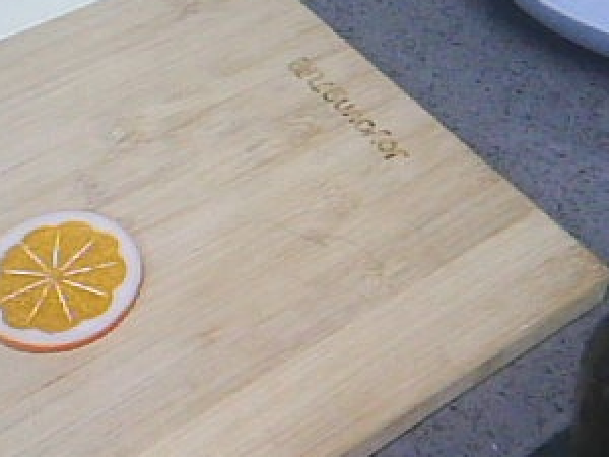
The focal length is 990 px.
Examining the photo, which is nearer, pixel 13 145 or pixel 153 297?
pixel 153 297

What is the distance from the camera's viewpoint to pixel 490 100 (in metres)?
0.413

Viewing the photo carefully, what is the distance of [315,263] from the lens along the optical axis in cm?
34.9

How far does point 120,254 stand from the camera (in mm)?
347

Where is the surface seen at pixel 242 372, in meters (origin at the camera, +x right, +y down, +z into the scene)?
(-0.020, 0.047, 0.322)

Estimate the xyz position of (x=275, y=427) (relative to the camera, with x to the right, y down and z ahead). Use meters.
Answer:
(-0.009, 0.062, 0.309)

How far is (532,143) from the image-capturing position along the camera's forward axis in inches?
15.58

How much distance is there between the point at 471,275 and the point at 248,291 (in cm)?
7.7

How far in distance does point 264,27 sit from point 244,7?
17mm

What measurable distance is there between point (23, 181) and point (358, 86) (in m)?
0.138

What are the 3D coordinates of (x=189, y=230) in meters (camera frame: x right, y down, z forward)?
(-0.042, 0.001, 0.360)

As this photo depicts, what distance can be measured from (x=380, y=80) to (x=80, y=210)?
133 millimetres

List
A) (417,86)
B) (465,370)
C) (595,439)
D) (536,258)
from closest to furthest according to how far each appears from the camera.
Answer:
(595,439) → (465,370) → (536,258) → (417,86)

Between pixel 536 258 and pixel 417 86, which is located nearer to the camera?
pixel 536 258

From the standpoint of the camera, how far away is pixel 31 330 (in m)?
0.327

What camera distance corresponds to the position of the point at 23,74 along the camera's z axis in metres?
0.413

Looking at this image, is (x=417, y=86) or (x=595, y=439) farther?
(x=417, y=86)

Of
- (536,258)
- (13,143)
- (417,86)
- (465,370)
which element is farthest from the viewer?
(417,86)

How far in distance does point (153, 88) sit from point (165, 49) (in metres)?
0.025

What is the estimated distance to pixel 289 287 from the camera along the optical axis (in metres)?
0.343

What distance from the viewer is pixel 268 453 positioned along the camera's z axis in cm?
30.4

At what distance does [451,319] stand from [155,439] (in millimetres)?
104

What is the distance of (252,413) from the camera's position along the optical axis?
312 millimetres
